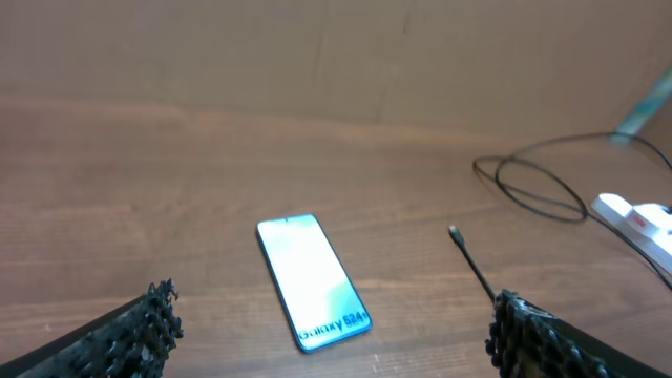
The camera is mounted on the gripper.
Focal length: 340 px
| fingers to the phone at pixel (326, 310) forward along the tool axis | 17.1 centimetres |
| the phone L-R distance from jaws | 1.0 centimetres left |
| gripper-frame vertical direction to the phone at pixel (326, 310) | down |
